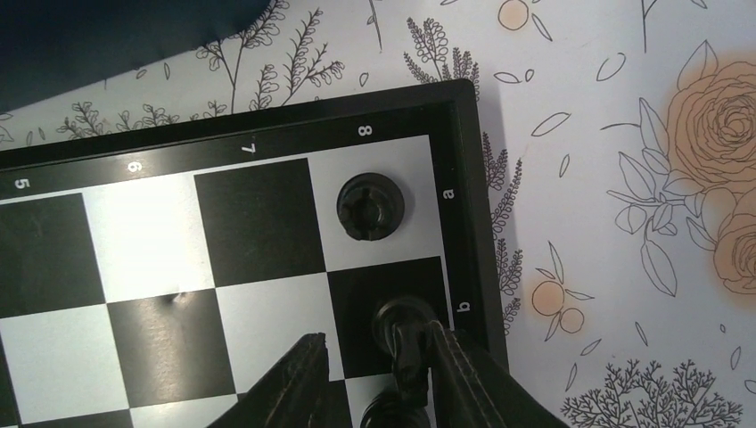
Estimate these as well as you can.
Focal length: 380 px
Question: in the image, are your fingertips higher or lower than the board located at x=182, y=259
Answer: lower

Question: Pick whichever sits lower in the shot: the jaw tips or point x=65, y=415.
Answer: point x=65, y=415

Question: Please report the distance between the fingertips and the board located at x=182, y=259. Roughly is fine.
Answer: 6 cm

